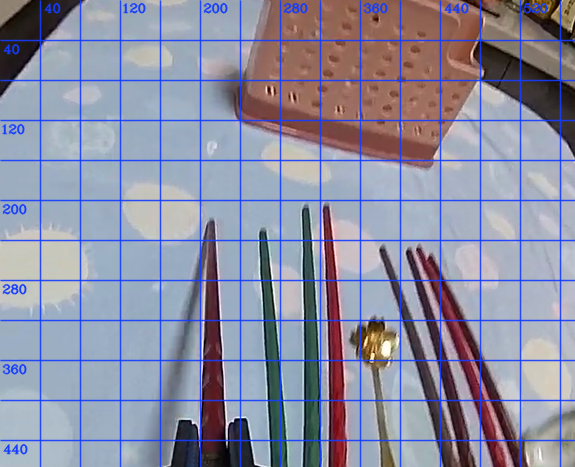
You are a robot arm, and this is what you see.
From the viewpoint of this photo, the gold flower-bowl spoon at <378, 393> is 25.0 centimeters away.
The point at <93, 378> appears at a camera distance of 20.5 centimeters.
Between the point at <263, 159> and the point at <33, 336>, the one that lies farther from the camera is the point at <263, 159>.
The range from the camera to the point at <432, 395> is 25.8 centimeters.
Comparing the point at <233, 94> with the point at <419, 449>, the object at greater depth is the point at <233, 94>.
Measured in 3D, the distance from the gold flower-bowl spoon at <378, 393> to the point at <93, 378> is 14.6 centimeters.
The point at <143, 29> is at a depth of 47.4 centimeters.
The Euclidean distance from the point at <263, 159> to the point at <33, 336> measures 21.2 centimeters.
